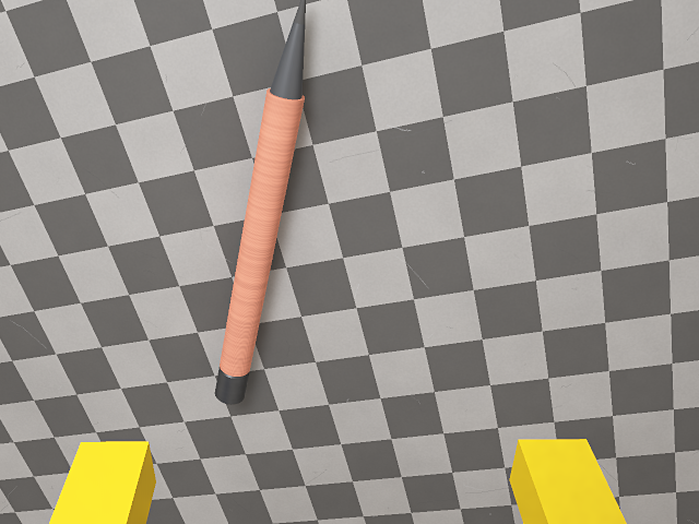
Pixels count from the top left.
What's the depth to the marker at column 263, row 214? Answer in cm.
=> 20.8 cm
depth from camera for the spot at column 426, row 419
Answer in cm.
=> 25.6 cm
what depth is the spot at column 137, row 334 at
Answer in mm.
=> 249 mm
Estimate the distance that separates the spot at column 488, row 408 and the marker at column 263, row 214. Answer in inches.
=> 4.4 in
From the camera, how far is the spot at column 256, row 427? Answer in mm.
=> 265 mm
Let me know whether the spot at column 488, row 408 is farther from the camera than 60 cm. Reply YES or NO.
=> NO
